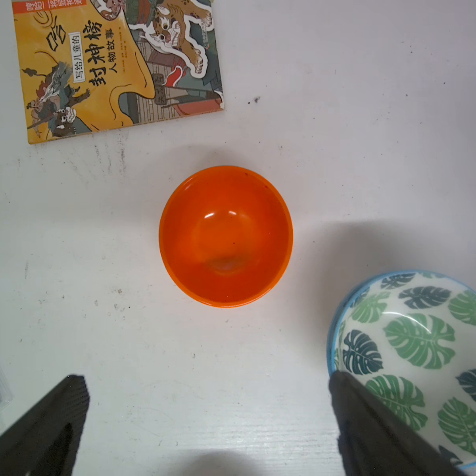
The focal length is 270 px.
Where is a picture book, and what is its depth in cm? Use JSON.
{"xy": [121, 66], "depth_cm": 30.7}
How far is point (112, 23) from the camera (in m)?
0.311
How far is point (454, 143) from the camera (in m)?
0.272
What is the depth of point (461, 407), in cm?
19.7
